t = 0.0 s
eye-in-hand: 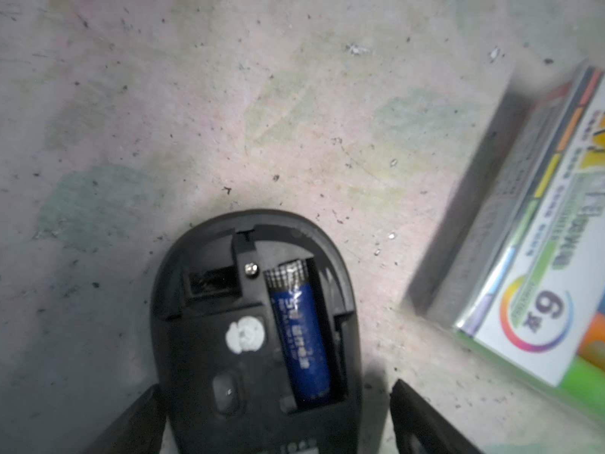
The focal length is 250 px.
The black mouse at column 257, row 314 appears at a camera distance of 74 mm.
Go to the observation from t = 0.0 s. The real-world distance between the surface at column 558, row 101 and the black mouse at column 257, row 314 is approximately 127 mm.
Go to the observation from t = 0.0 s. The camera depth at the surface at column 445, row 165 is 109 mm.
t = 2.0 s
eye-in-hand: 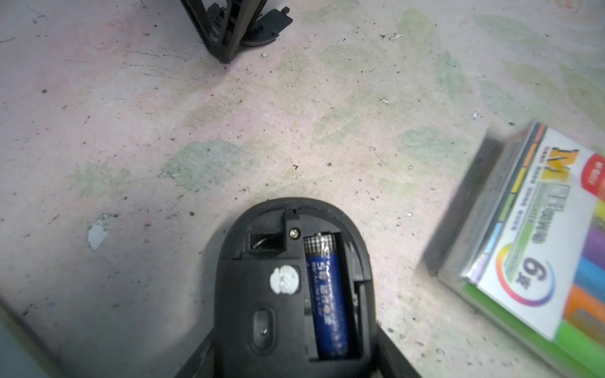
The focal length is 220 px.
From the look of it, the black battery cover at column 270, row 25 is 160 mm from the camera.
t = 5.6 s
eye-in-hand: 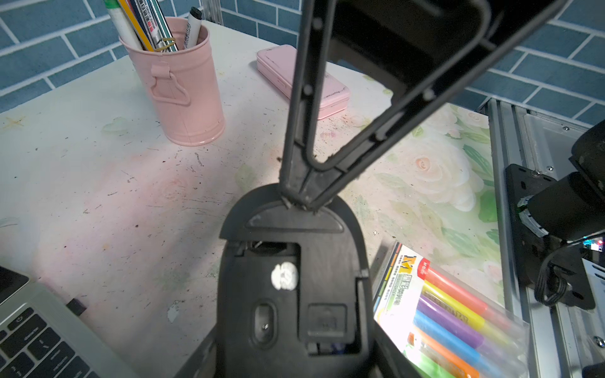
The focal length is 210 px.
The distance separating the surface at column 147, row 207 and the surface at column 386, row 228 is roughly 288 mm.
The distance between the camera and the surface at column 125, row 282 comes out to 204 mm.
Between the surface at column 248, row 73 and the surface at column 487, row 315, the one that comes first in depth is the surface at column 487, row 315.
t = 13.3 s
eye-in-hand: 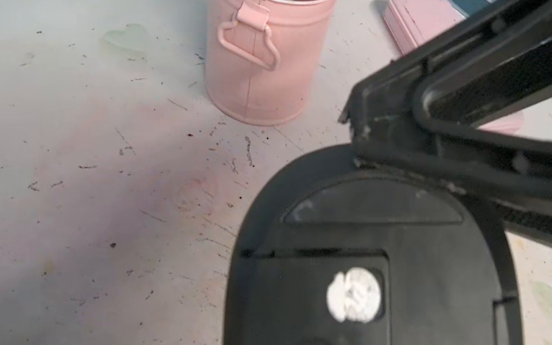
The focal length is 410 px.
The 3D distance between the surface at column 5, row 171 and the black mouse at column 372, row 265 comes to 295 mm.
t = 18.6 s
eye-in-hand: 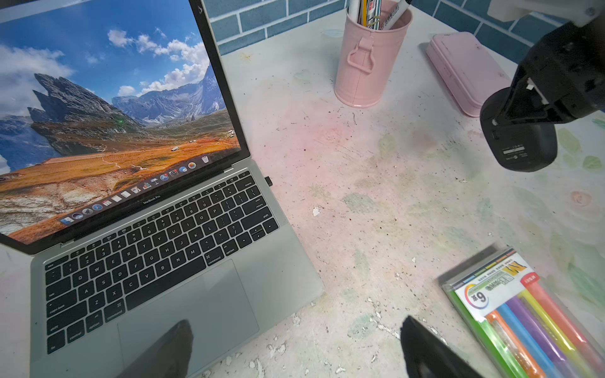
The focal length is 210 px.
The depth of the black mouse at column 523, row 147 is 218 mm.
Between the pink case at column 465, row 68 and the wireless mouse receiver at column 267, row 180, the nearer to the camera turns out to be the wireless mouse receiver.
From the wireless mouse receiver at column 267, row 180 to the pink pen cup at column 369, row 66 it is 224 mm.
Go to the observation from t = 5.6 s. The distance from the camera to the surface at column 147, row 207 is 248 mm.
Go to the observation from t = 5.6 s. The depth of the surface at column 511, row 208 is 296 mm.
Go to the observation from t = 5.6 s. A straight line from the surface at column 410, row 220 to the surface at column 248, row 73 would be 390 mm long.
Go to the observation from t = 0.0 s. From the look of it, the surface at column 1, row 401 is 78 mm from the camera.
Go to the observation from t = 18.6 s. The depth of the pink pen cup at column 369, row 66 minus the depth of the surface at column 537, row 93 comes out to 126 mm.
